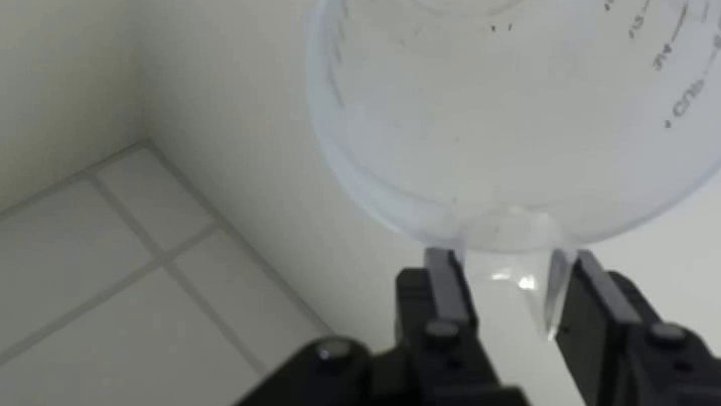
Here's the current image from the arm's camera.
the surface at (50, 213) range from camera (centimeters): 143.5
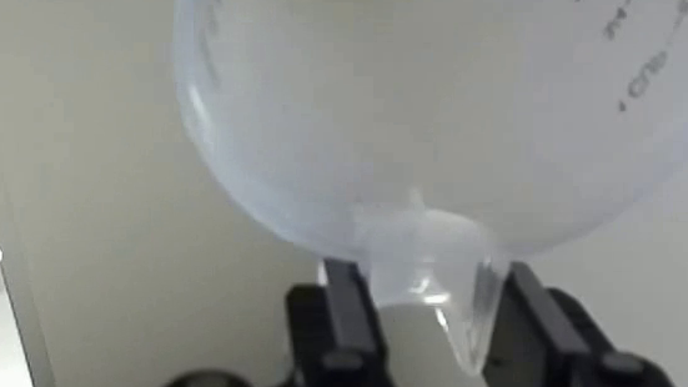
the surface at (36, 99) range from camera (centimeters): 95.4
